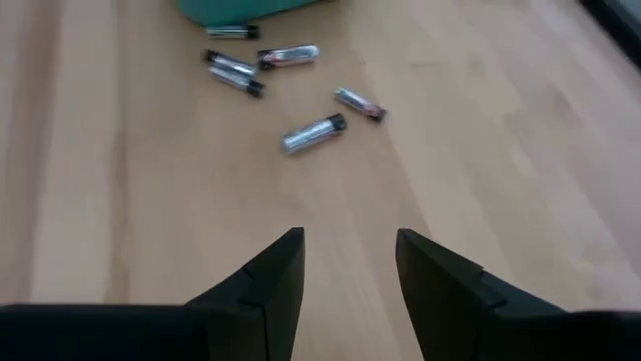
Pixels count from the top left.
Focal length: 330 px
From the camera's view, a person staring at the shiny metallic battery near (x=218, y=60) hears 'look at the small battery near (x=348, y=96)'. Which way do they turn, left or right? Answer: Right.
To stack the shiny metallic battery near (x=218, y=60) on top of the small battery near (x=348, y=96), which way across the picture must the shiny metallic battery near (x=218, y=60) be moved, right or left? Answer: Right.
